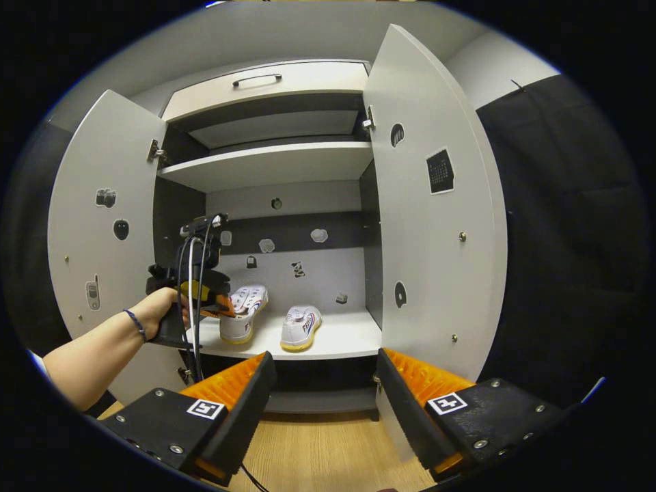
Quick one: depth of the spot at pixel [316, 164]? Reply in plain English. From the viewpoint of this photo, the spot at pixel [316, 164] is 47.1 cm away.
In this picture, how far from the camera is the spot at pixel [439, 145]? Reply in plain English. From the viewpoint of this photo, the spot at pixel [439, 145] is 15.9 cm away.
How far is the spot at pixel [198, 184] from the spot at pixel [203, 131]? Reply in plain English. The distance from the spot at pixel [198, 184] to the spot at pixel [203, 131] is 17.8 cm.
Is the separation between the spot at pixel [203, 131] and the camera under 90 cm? yes
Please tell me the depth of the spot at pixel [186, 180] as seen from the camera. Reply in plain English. Measured from the camera, the spot at pixel [186, 180] is 44.5 cm away.
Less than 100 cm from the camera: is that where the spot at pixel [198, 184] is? yes
